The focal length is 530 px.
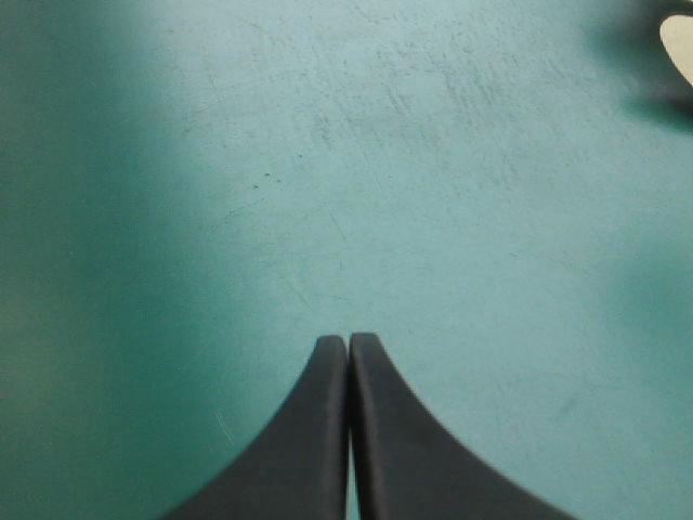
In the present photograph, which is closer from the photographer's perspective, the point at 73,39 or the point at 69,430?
the point at 69,430

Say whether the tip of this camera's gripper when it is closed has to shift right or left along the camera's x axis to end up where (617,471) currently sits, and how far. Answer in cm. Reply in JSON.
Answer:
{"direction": "right", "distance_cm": 13.8}

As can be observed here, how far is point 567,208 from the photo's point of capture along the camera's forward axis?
1.223 feet

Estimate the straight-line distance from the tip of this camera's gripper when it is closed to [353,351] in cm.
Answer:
1.6

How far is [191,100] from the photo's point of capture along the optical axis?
0.43 m

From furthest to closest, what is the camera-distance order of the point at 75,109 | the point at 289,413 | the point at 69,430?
the point at 75,109, the point at 69,430, the point at 289,413

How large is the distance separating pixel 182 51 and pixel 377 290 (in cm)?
28.1

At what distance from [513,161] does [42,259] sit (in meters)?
0.33

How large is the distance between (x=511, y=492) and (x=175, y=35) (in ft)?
1.61

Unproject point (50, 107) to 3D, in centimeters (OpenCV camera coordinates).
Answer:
(-22.6, -9.8, 42.0)

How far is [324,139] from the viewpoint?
16.05 inches

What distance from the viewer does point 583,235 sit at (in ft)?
1.18

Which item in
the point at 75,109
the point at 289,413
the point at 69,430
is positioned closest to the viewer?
the point at 289,413

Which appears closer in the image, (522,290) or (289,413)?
(289,413)

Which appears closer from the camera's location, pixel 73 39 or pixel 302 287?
pixel 302 287

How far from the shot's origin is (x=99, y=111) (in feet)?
1.38

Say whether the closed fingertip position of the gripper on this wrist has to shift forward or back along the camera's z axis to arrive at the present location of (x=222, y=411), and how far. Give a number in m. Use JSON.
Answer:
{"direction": "forward", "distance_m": 0.169}

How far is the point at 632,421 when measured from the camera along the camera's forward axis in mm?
288

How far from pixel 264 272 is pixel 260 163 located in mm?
93

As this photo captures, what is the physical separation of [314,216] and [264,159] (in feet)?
0.21

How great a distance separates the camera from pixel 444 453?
7.2 centimetres

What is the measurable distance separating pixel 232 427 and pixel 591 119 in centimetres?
34.7

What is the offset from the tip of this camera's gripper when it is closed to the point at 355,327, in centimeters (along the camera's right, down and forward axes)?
(0.6, 2.5, 19.8)

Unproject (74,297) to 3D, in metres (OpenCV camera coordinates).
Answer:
(-0.162, 0.039, 0.327)

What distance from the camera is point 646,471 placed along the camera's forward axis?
0.899 feet

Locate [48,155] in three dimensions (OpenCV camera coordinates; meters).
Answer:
(-0.213, -0.057, 0.392)

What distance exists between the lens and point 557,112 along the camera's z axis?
428 millimetres
